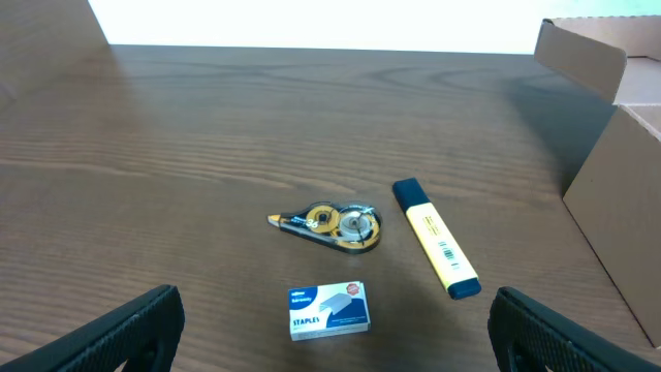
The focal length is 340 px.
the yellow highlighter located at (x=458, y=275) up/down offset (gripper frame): down 9.0 centimeters
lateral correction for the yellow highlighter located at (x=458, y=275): right
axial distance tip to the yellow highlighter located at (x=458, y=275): 11.7 centimeters
